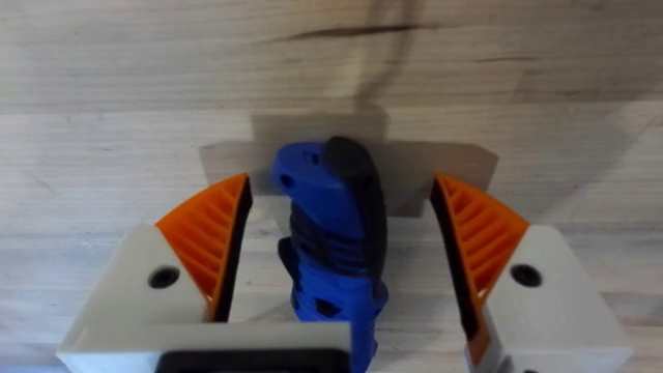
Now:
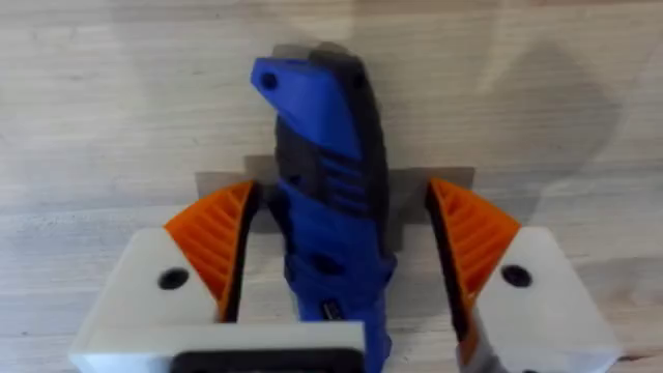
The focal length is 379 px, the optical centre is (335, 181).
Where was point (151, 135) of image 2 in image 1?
[172, 190]
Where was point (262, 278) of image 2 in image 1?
[272, 289]
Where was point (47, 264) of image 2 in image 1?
[95, 272]
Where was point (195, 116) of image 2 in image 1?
[208, 178]
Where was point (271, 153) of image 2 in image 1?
[276, 206]
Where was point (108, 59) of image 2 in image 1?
[130, 136]
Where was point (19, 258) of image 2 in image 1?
[72, 267]
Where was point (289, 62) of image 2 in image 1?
[287, 160]
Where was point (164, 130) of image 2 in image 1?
[182, 187]
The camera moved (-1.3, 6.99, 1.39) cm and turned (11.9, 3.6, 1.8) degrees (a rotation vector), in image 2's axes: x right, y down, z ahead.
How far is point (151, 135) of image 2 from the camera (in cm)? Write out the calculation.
In image 1: (172, 190)
Lens distortion: small
With the camera's turn undone = (172, 190) rotated by (-11.9, -3.6, -1.8) degrees = (139, 278)
Shift in y = 278 - 135 = 143 px
Pixels from centre = 278 - 181 = 97 px
Depth = (focal length × move down - pixels from centre × move ahead) / shift = (379 × 6.99 - 97 × 1.39) / 143 = (2649.21 - 134.83) / 143 = 2514.38 / 143 = 17.6 cm
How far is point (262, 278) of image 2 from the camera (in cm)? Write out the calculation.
In image 1: (272, 289)
Lens distortion: small
With the camera's turn undone = (272, 289) rotated by (-11.9, -3.6, -1.8) degrees = (246, 386)
Shift in y = 386 - 278 = 108 px
Pixels from centre = 386 - 181 = 205 px
Depth = (focal length × move down - pixels from centre × move ahead) / shift = (379 × 6.99 - 205 × 1.39) / 108 = (2649.21 - 284.95) / 108 = 2364.26 / 108 = 21.9 cm
